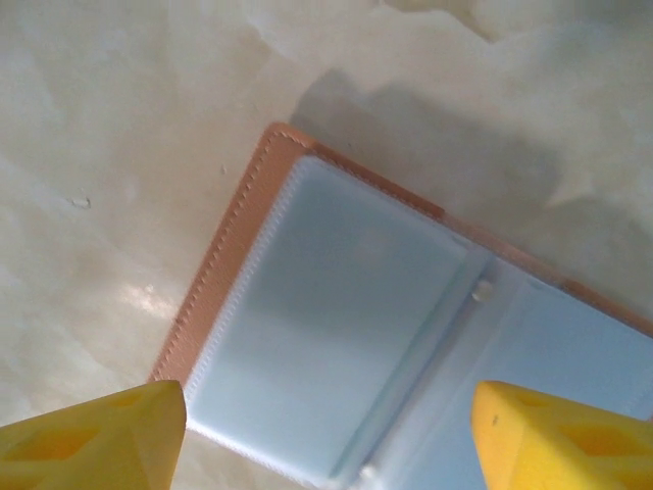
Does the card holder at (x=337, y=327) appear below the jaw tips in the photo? no
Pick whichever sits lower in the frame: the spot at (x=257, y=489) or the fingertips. the spot at (x=257, y=489)
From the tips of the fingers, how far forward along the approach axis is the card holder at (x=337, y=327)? 31 millimetres
